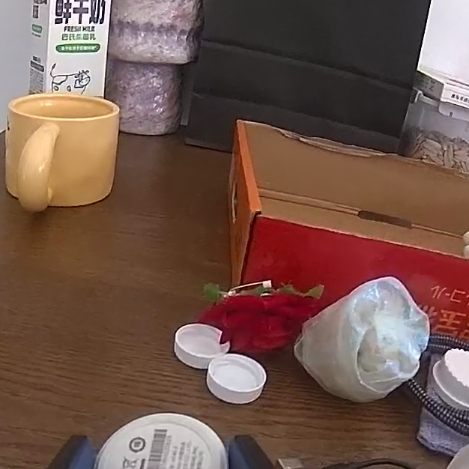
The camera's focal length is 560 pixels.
With sorted(objs, key=lambda o: -o.x), would the yellow mug appear after or before a detection at the image's centre column?
[A] before [B] after
=> B
Which way should the cardboard box @ (338, 208) slide to get farther from the centre of the photo, left or right?
[A] right [B] left
=> A
